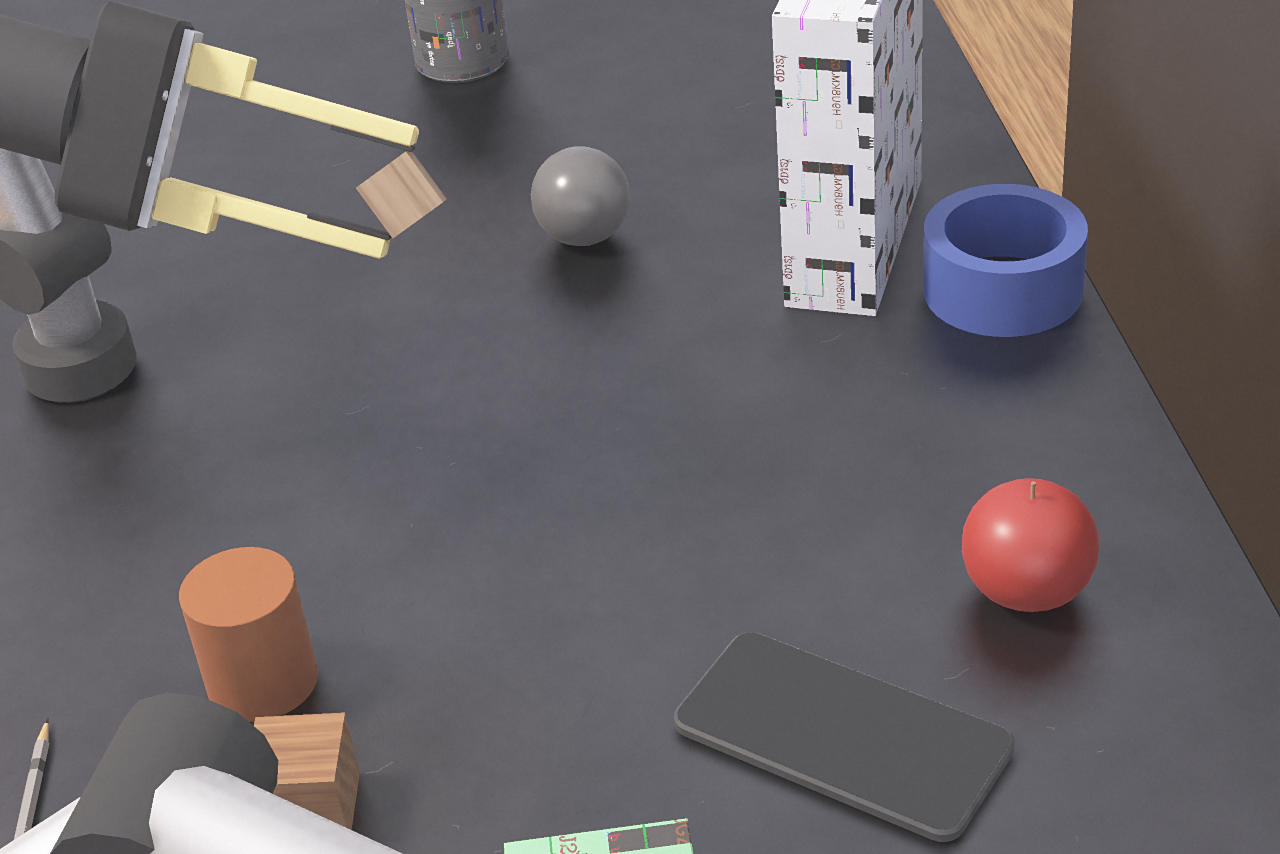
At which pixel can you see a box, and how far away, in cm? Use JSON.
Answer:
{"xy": [846, 145], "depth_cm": 124.3}

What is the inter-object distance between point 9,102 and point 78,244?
0.827 feet

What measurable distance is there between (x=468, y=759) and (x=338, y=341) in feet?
1.261

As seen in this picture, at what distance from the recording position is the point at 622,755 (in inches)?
41.09

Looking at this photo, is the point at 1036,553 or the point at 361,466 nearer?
the point at 1036,553

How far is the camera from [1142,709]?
1.040 metres

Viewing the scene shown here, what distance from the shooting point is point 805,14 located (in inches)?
47.19

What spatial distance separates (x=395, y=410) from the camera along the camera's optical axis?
4.201ft

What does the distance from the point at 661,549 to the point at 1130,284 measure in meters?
0.945

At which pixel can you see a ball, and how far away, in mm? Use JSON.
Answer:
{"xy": [580, 196], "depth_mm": 1360}

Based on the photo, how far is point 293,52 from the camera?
1.656m

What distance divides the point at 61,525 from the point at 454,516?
0.235 metres

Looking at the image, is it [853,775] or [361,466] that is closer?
[853,775]

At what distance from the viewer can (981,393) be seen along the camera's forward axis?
1248 millimetres

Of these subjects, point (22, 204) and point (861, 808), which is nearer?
point (861, 808)

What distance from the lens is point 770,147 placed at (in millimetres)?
1486

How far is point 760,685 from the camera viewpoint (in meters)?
1.062

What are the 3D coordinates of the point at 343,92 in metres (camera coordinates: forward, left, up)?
(1.599, 0.229, 0.259)

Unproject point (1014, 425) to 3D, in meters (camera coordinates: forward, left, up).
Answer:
(1.222, -0.221, 0.001)
